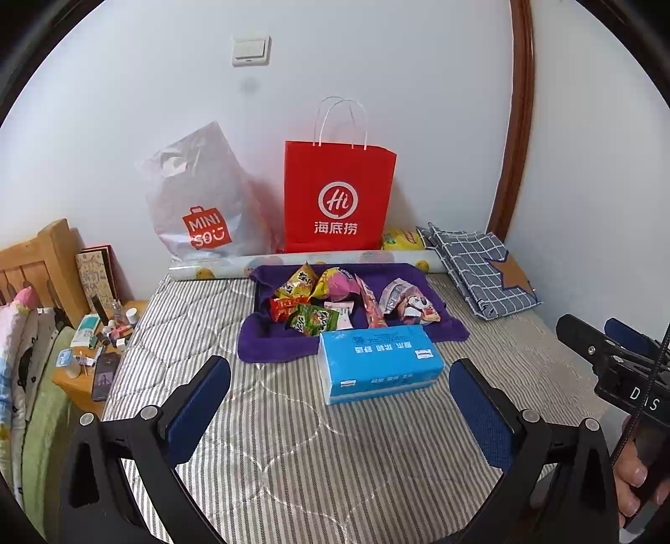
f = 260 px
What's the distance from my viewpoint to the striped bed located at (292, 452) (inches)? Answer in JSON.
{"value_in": 9.8}
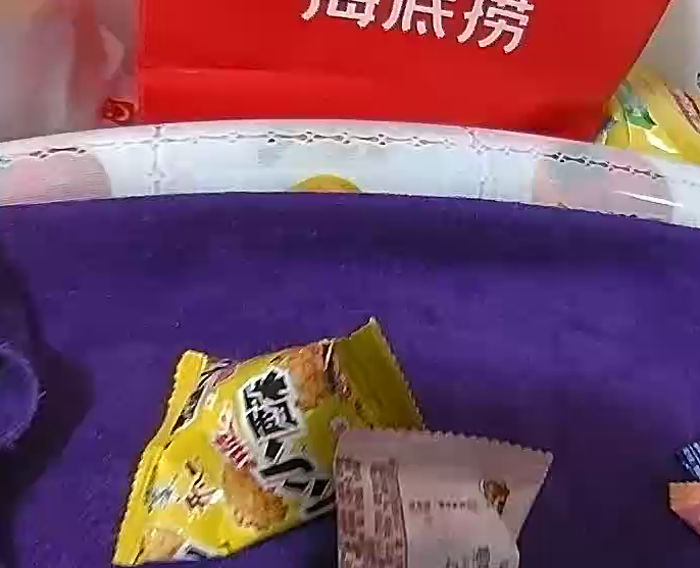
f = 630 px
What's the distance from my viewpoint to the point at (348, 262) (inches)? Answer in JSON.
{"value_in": 9.1}
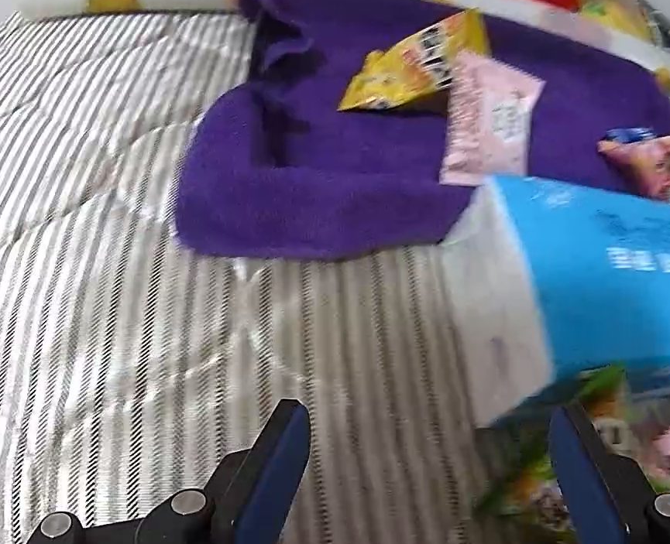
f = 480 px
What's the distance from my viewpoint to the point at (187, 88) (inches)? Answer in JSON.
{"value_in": 10.4}
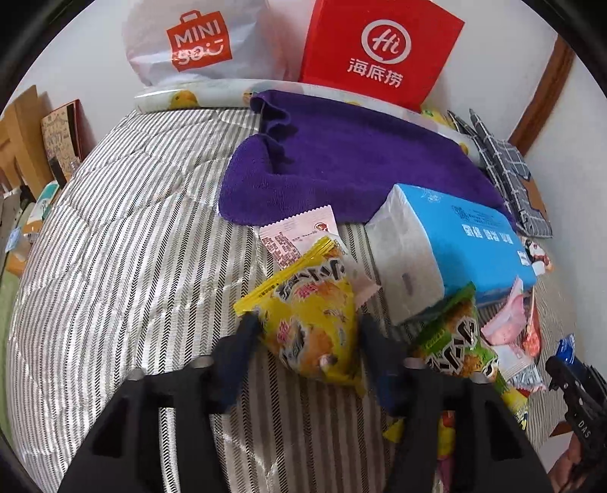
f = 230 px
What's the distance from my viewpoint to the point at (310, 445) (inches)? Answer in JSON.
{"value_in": 3.8}
